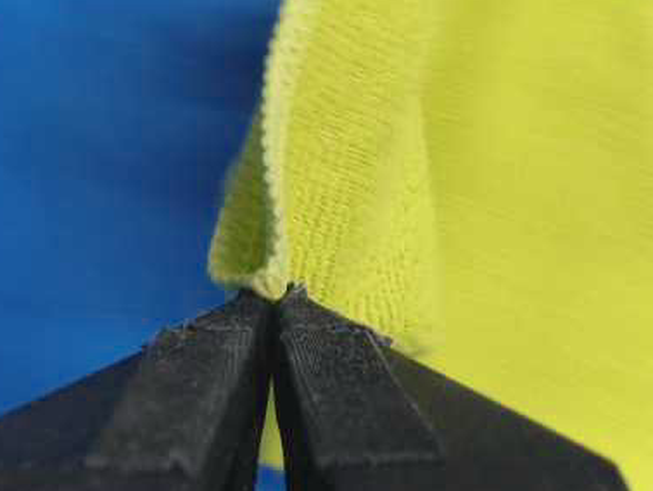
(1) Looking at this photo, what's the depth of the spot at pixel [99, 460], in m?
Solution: 0.092 m
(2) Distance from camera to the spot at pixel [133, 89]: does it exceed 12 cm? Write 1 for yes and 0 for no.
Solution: 1
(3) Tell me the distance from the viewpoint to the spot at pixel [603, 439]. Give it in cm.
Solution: 23.1 cm
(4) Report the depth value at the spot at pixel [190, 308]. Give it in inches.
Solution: 9.6 in
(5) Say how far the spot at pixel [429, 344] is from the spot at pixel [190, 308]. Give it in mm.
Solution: 54 mm
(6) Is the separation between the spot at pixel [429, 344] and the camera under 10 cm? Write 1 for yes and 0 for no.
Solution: 0
